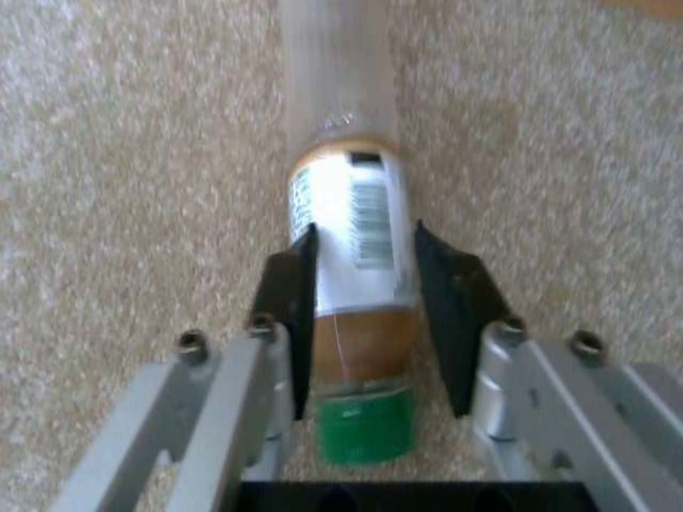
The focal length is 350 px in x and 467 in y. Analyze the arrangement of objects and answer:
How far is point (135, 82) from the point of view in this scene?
19.0 cm

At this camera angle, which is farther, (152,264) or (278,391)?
(152,264)

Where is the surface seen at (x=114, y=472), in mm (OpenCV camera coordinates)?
(-36, 26, 55)

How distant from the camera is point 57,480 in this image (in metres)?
0.150

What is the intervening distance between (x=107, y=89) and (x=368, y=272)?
0.172 meters

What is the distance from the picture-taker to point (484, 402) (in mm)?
87

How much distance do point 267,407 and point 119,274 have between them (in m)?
0.133

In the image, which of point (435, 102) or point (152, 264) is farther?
point (435, 102)

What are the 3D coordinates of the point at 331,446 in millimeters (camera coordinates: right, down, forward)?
(-4, 49, 118)

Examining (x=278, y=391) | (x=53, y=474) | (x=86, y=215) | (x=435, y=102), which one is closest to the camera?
(x=278, y=391)

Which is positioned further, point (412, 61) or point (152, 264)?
point (412, 61)

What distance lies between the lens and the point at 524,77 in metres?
0.208

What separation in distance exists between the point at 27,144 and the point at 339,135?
0.169 meters

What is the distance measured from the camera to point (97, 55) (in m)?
0.192

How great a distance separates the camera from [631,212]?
0.637 feet

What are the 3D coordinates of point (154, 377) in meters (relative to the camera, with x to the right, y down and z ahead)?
(-0.039, 0.019, 0.072)

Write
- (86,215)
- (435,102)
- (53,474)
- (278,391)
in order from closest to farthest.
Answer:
1. (278,391)
2. (53,474)
3. (86,215)
4. (435,102)

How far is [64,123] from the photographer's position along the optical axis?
182 millimetres

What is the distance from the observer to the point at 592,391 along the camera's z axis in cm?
6.4

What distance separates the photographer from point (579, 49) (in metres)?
0.215

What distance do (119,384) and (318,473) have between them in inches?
3.79

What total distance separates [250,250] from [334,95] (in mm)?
76
